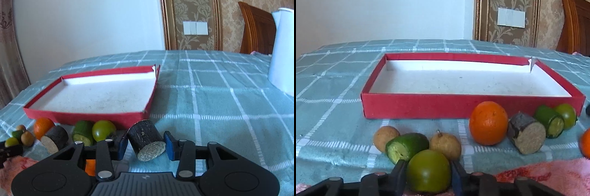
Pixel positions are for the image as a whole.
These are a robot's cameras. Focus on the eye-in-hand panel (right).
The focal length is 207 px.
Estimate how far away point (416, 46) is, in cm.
60.2
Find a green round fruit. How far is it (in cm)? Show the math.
Position in the image: (429, 171)
Edge pixels: (427, 149), (430, 194)
Size in the image = sqrt((430 - 427)**2 + (194 - 149)**2) = 45 px
Physical size ~ 3.2 cm
Depth = focal length * physical size / size in the image = 207 * 3.2 / 45 = 14.7 cm
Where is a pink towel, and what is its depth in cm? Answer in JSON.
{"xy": [587, 186], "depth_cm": 13.0}
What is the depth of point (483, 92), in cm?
31.2
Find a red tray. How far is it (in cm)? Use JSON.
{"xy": [463, 106], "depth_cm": 23.3}
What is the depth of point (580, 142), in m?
0.19
